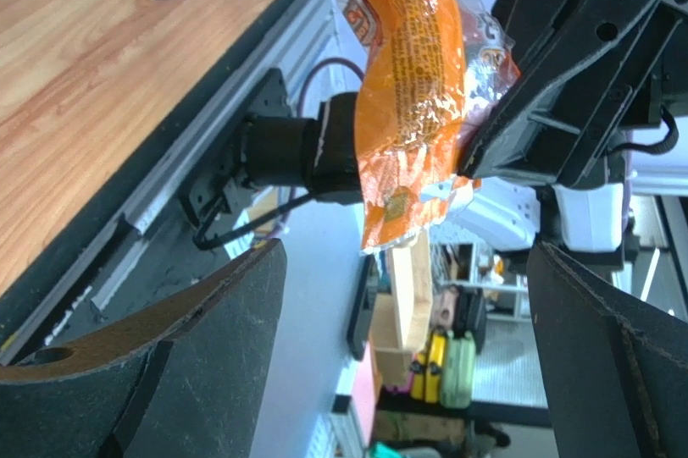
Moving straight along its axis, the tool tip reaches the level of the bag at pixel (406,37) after 52mm.
